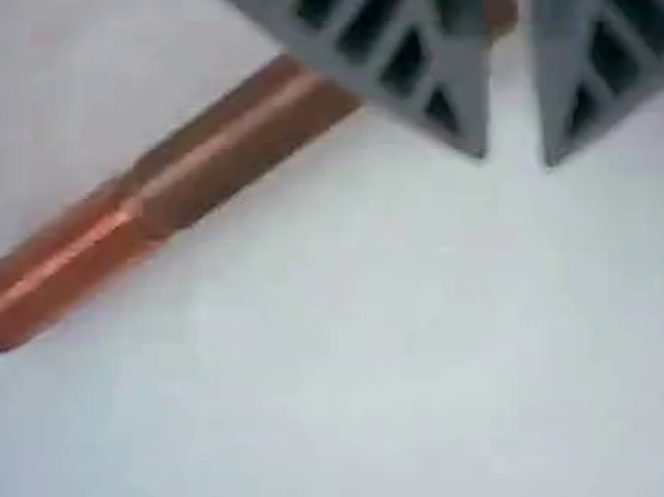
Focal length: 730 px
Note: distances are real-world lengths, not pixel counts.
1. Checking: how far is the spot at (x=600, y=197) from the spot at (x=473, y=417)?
3.0 in.
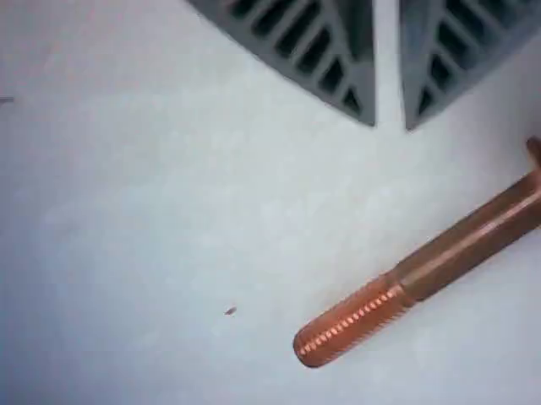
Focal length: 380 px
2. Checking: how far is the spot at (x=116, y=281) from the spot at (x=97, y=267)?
0.4 in.
